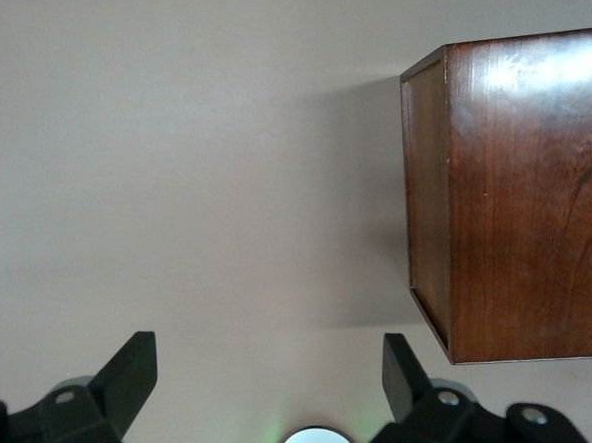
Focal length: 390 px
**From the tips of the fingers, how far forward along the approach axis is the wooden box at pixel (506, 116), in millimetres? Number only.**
227

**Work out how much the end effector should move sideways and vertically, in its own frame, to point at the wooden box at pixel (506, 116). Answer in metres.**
0.220 right / 0.133 up

